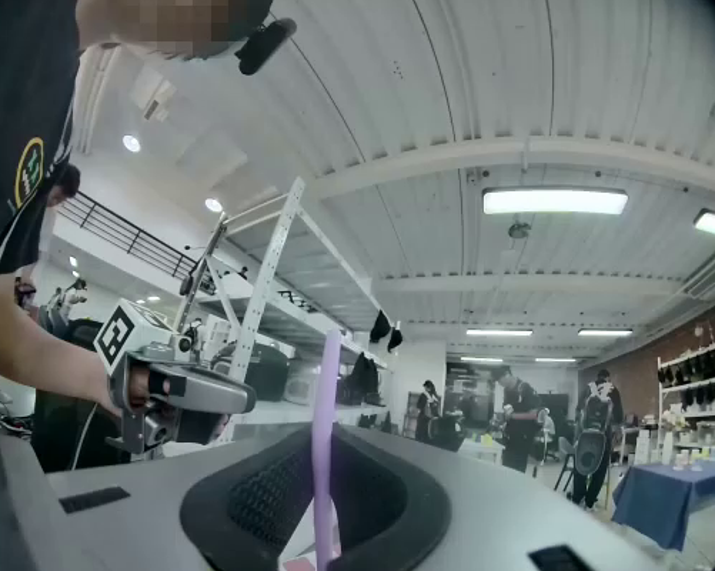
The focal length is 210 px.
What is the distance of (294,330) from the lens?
4.081 feet

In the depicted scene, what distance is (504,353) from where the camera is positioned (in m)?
5.388

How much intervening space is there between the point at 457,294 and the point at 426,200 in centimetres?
201.0

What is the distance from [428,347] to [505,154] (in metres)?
4.991

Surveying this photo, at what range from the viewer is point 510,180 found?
161.1 cm

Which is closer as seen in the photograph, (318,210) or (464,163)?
(464,163)

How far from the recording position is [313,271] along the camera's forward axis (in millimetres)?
1416

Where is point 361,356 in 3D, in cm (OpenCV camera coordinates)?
(3.4, 46.9, 139.0)

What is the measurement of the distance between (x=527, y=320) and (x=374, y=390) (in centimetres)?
403.9

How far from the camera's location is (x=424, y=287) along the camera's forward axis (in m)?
3.164

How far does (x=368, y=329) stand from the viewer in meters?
2.496

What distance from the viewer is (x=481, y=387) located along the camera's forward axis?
16.814 feet

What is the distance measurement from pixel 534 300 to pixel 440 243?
217.1 cm

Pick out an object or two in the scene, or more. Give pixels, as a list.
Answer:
- straw (326, 424)

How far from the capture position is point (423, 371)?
17.264 feet

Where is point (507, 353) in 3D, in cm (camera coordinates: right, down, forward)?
(430.7, 179.2, 539.5)

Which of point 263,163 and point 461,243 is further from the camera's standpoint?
point 461,243

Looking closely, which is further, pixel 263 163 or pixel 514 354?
pixel 514 354
